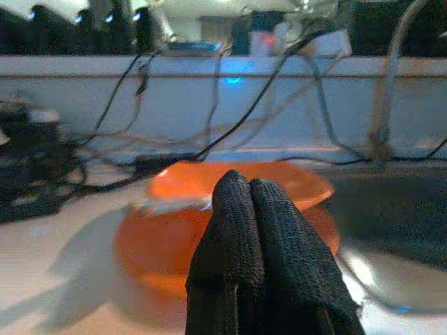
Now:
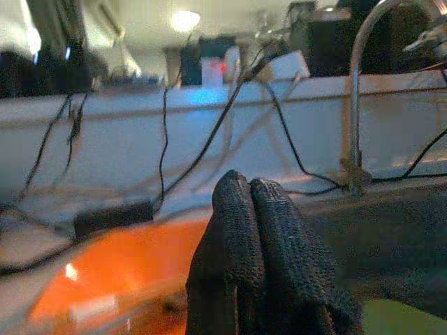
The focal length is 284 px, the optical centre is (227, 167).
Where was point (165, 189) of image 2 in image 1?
[210, 144]
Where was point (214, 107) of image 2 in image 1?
[260, 76]
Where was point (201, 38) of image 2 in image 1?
[254, 13]
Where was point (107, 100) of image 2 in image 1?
[170, 62]
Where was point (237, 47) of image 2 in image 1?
[286, 23]
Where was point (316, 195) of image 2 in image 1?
[341, 165]
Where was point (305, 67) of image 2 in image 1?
[348, 45]
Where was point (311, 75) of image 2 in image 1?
[353, 54]
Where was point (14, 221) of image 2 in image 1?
[86, 157]
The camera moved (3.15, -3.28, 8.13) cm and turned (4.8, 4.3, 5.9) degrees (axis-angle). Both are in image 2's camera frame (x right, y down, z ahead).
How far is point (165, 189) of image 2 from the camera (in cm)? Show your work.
Same point in image 1: (210, 144)
Lens distortion: small
Without the rotation = (210, 144) rotated by (-4.8, -4.3, -5.9) degrees = (188, 171)
Disparity in x = 188 - 165 = 23 px
Pixels from centre = 188 - 227 = -39 px
Depth = (focal length · move right - pixels from centre · move ahead) / disparity = (284 · 3.15 - (-39) · 8.13) / 23 = (894.6 - (-317.07)) / 23 = 1211.67 / 23 = 52.7 cm
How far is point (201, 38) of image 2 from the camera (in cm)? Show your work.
Same point in image 1: (254, 13)
Lens distortion: small
Without the rotation = (254, 13) rotated by (-4.8, -4.3, -5.9) degrees = (218, 42)
Disparity in x = 218 - 201 = 17 px
Pixels from centre = 218 - 227 = -9 px
Depth = (focal length · move right - pixels from centre · move ahead) / disparity = (284 · 3.15 - (-9) · 8.13) / 17 = (894.6 - (-73.17)) / 17 = 967.77 / 17 = 56.9 cm
